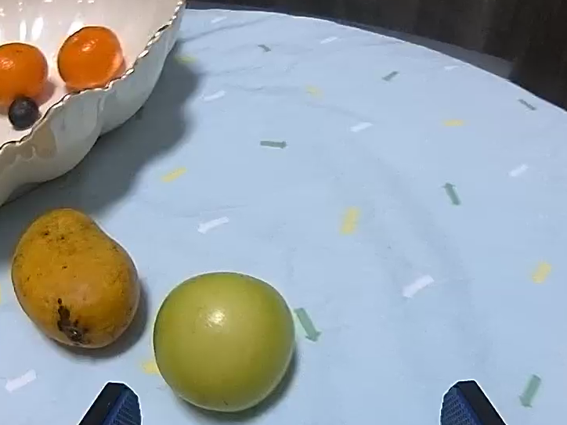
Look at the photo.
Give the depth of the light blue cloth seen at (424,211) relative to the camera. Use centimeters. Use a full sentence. Relative to the camera, the light blue cloth seen at (424,211) sits at a depth of 23.1 cm.
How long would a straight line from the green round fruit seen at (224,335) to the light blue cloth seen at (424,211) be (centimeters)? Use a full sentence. The light blue cloth seen at (424,211) lies at a distance from the green round fruit seen at (224,335) of about 13.1 cm.
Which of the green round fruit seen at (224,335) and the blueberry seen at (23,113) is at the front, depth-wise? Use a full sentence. Of the green round fruit seen at (224,335) and the blueberry seen at (23,113), the shallower in depth is the green round fruit.
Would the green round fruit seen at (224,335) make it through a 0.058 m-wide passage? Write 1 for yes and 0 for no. 1
